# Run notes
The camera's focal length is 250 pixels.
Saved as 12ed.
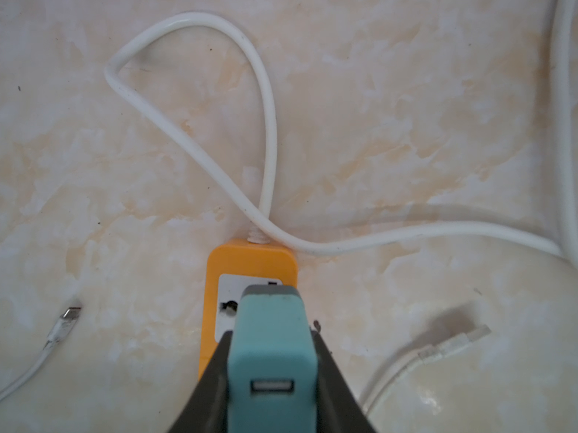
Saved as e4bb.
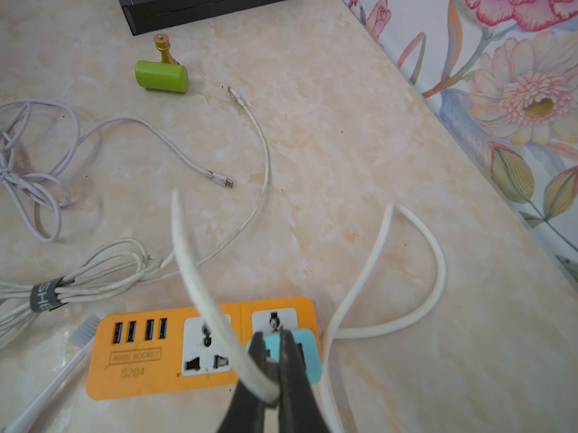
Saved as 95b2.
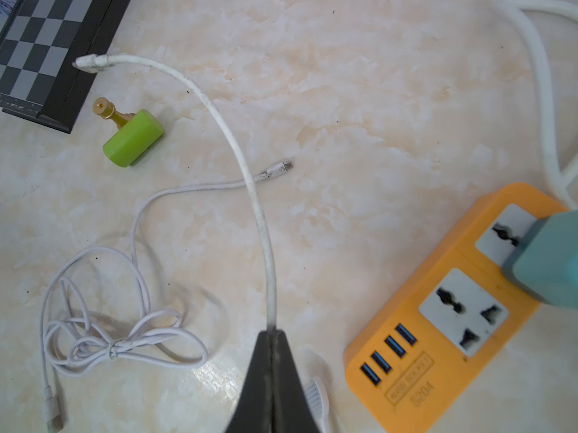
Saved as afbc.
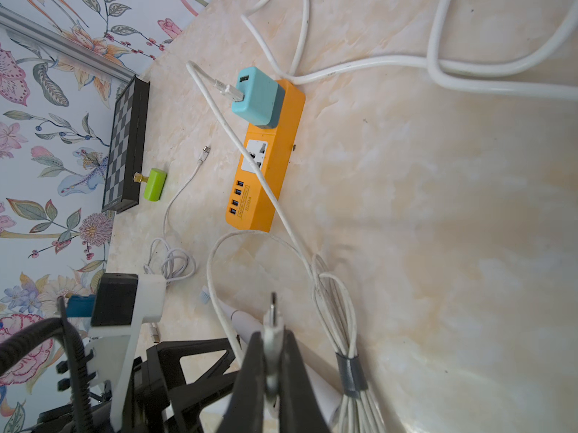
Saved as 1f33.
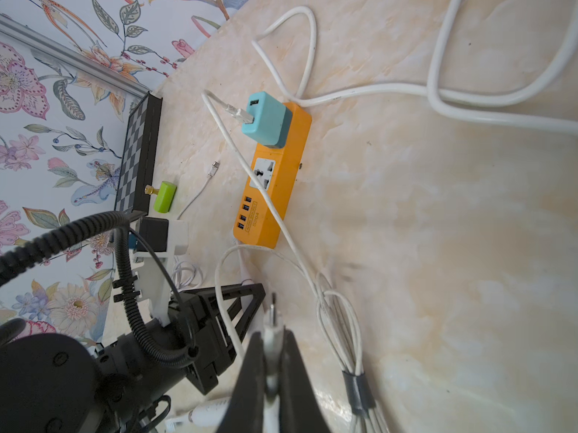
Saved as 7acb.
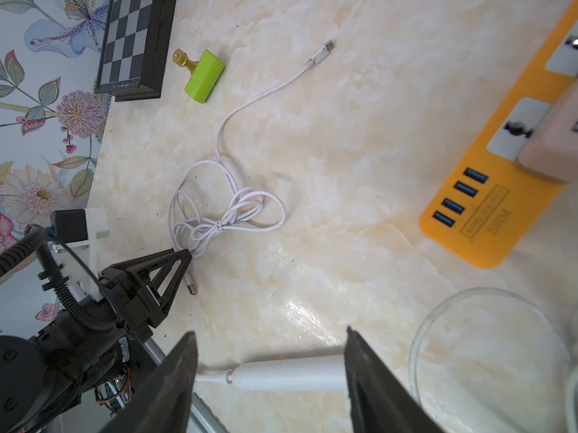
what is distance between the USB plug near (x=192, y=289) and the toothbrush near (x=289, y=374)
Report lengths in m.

0.162

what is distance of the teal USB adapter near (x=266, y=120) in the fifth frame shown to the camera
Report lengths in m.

0.242

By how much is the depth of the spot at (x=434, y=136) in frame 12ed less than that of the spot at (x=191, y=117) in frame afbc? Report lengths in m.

0.286

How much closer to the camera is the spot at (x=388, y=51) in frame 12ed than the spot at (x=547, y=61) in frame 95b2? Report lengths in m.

0.037

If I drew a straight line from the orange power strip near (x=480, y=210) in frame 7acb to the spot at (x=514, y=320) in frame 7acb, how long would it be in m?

0.077

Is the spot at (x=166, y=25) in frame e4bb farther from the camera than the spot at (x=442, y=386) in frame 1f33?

yes

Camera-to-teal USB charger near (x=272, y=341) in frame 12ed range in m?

0.075

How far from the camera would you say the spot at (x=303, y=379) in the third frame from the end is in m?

0.073

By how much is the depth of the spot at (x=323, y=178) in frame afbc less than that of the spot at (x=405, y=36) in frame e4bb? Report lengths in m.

0.143

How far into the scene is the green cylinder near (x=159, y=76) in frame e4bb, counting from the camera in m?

0.289

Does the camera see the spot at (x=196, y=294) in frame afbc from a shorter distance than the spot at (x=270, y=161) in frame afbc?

no

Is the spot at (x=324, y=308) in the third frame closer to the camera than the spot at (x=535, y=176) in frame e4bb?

yes

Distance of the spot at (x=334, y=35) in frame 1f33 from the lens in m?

0.288

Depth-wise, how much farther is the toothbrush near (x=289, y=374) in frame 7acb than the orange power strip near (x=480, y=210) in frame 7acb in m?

0.074

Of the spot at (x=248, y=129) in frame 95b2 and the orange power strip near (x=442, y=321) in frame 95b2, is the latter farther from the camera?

no

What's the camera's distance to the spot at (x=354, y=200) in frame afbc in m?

0.225

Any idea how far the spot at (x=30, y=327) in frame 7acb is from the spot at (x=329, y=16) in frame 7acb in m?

0.840

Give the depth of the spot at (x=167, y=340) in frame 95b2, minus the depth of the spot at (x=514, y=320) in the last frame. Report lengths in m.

0.039

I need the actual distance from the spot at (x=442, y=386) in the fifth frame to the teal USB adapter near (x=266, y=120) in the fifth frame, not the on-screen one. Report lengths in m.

0.241

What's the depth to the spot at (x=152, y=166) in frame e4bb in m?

0.263

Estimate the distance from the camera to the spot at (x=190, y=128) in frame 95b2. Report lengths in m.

0.255

